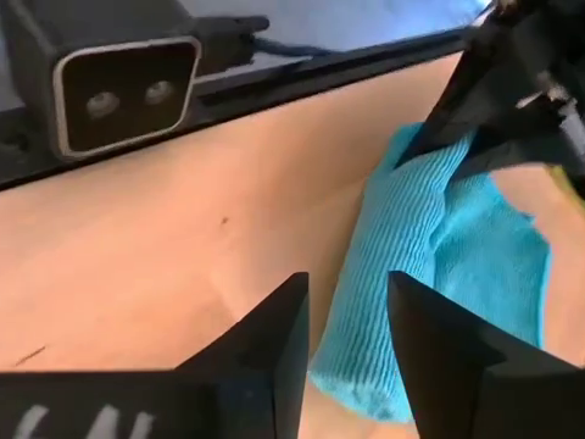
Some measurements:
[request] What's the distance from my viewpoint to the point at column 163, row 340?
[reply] The camera is 12.8 centimetres from the point at column 163, row 340.
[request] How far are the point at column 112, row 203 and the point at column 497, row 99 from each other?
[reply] Approximately 15.5 centimetres.
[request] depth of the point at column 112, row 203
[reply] That's 13.8 centimetres.
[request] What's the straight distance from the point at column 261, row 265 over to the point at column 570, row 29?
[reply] Looks like 14.8 centimetres.
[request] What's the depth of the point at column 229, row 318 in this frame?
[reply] About 14.0 centimetres.
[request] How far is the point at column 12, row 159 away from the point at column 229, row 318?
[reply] Approximately 8.7 centimetres.
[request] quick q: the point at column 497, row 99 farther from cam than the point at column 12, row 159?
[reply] yes
